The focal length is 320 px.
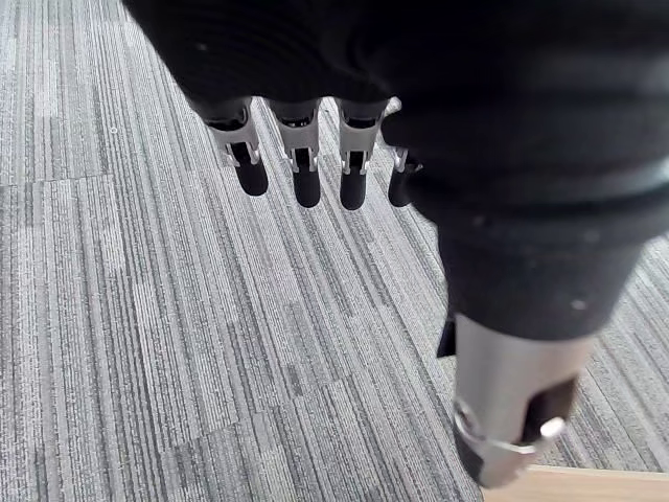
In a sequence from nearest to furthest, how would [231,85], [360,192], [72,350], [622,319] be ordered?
1. [231,85]
2. [360,192]
3. [72,350]
4. [622,319]

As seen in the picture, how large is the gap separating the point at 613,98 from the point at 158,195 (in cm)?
64.7

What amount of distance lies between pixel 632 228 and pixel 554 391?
0.026 m

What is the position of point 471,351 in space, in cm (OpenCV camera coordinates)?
(2.5, 1.8, 6.1)

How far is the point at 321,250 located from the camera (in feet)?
1.981

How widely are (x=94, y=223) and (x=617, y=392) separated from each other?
103.3cm

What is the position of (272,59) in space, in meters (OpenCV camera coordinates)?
(-0.014, -0.040, 0.064)

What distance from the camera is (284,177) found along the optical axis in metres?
0.661

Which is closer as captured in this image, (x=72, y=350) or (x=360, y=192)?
(x=360, y=192)

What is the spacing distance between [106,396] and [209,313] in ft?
0.530

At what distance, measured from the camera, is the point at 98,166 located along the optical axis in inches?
22.01

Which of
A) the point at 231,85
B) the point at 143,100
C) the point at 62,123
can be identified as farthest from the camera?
the point at 143,100

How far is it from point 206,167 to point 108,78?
0.293 metres

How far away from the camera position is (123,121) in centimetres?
61.5

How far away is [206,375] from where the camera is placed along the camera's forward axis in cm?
45.6

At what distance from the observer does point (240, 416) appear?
0.444m

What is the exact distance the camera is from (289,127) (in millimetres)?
126

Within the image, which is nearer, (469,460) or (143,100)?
(469,460)

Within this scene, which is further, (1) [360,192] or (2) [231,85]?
(1) [360,192]

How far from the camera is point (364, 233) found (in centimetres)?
65.1

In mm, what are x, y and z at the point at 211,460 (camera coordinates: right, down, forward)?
(-171, 262, 413)

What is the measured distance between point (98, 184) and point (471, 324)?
672 millimetres

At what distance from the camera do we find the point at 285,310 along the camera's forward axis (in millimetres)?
531
